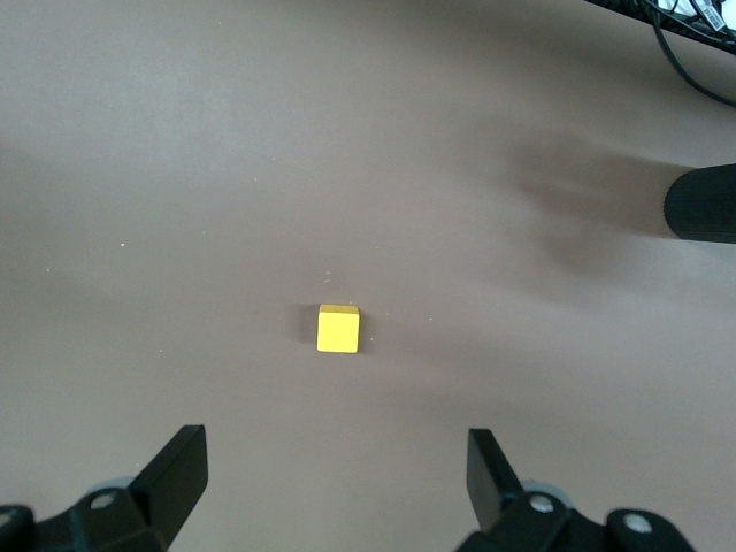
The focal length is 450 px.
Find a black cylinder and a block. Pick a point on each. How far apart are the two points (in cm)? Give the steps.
Black cylinder: at (702, 204), depth ≈ 52.4 cm
Block: at (339, 329), depth ≈ 54.8 cm
Offset in the image plane ≈ 45.8 cm
Depth offset = 54.8 − 52.4 = 2.4 cm
Distance = √(offset in the image plane² + depth offset²) = √(45.8² + 2.4²) = 45.9 cm
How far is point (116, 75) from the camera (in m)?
0.536
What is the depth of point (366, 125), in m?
0.559
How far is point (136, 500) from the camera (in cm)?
11.3
